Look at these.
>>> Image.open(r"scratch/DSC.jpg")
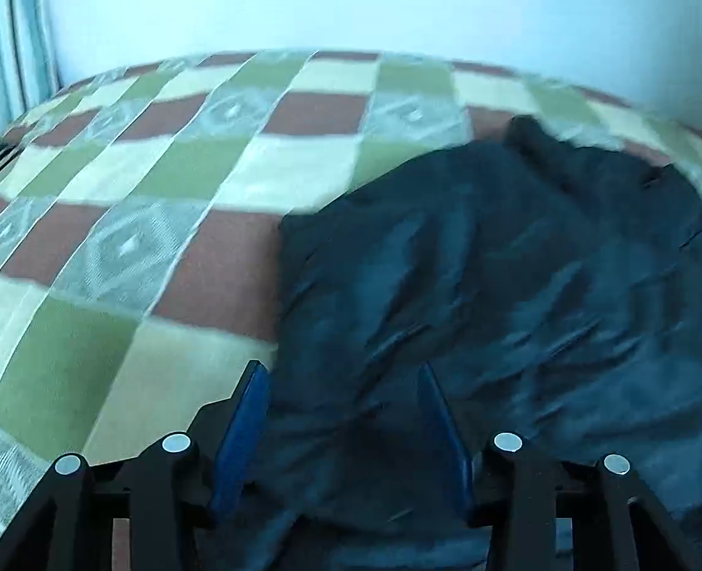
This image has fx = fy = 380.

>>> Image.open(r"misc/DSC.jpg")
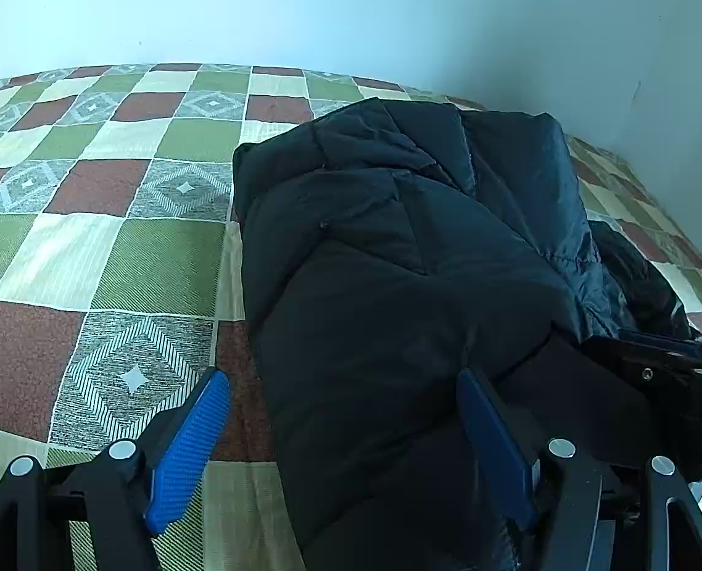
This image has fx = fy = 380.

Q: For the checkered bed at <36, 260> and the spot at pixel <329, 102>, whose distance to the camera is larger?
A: The spot at pixel <329, 102>.
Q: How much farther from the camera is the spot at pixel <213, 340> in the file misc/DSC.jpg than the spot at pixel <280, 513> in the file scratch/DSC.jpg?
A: 99 millimetres.
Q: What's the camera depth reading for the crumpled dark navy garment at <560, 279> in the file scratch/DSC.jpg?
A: 189 millimetres.
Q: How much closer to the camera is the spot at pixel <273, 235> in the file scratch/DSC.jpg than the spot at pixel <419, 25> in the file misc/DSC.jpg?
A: 342 millimetres.
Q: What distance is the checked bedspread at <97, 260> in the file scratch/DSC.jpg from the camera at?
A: 247 millimetres.
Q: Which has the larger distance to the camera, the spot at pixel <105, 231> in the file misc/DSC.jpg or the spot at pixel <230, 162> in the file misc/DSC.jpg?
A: The spot at pixel <230, 162> in the file misc/DSC.jpg.
